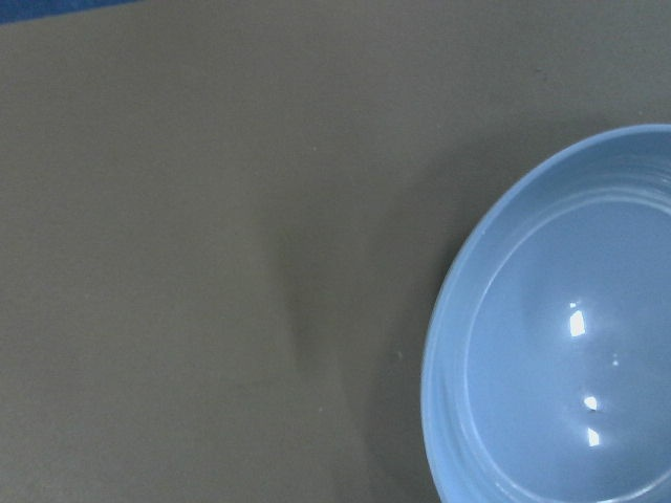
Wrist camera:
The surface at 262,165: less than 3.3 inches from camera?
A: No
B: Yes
A
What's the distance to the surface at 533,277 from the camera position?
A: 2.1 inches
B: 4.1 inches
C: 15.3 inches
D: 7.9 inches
D
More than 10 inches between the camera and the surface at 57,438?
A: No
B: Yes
A
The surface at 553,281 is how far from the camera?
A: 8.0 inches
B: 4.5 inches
A
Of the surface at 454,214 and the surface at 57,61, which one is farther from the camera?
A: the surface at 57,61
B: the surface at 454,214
B
